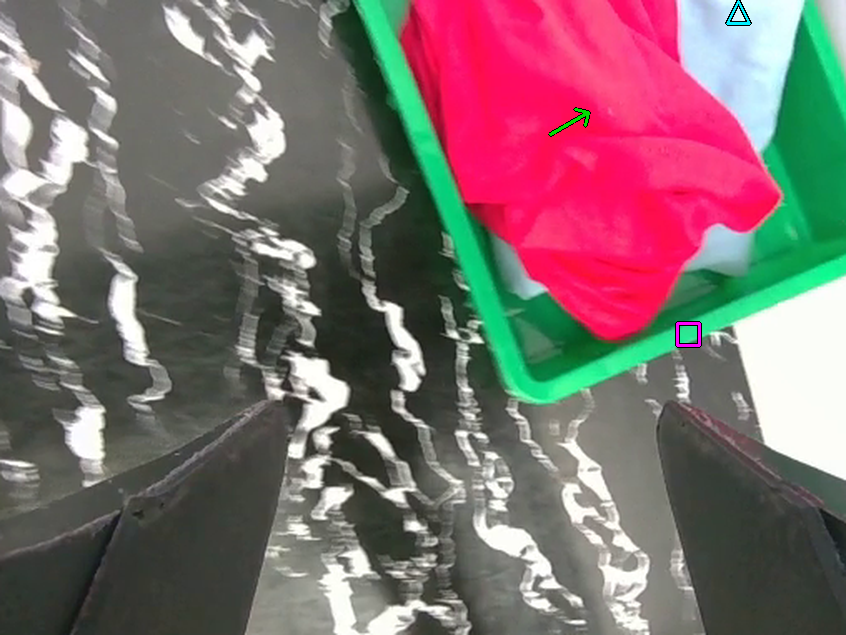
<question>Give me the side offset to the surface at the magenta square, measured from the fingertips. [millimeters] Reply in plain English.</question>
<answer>Around 114 millimetres right.</answer>
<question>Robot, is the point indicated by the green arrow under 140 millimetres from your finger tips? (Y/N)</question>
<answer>N</answer>
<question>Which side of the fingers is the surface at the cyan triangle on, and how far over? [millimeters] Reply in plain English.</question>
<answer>148 millimetres right, approximately.</answer>
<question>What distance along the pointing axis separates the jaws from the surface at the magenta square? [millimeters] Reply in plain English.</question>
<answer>Something like 141 millimetres.</answer>
